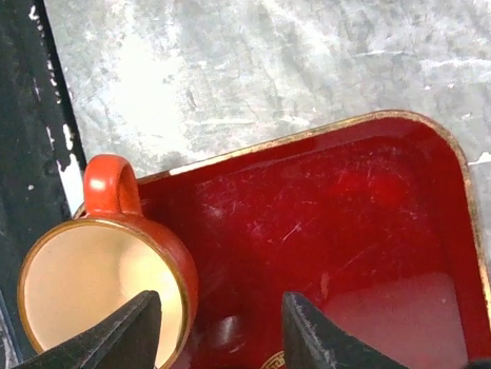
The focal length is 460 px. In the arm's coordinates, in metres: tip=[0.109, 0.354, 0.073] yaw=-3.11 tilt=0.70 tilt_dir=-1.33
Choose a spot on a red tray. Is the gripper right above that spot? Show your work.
Red tray: pixel (327, 214)
Spot straight below the gripper: (248, 260)
Gap right in the image ≈ 0.034 m
Gap up in the image ≈ 0.022 m
Image right, in the arm's axes = (cos(yaw), sin(yaw)) = (cos(-3.11), sin(-3.11)) = (-1.000, -0.032)
Image up, in the arm's axes = (-sin(yaw), cos(yaw)) = (0.032, -1.000)
Move = gap right × image right + gap up × image up = 0.034 × (-1.000, -0.032) + 0.022 × (0.032, -1.000) = (-0.033, -0.023) m
Goal = tip + move = (0.109, 0.354) + (-0.033, -0.023) = (0.076, 0.331) m
Length of the move = √((-0.033)² + (-0.023)²) = 0.040 m
Lined up (within 0.02 m)? 0.040 ≥ 0.02, so no
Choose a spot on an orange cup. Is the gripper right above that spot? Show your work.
Orange cup: pixel (110, 256)
Spot straight below the gripper: (248, 260)
Gap right in the image ≈ -0.045 m
Gap up in the image ≈ 0.010 m
Image right, in the arm's axes = (cos(yaw), sin(yaw)) = (cos(-3.11), sin(-3.11)) = (-1.000, -0.032)
Image up, in the arm's axes = (-sin(yaw), cos(yaw)) = (0.032, -1.000)
Move = gap right × image right + gap up × image up = -0.045 × (-1.000, -0.032) + 0.010 × (0.032, -1.000) = (0.045, -0.009) m
Goal = tip + move = (0.109, 0.354) + (0.045, -0.009) = (0.154, 0.345) m
Length of the move = √(0.045² + (-0.009)²) = 0.046 m
Lined up (within 0.02 m)? 0.046 ≥ 0.02, so no
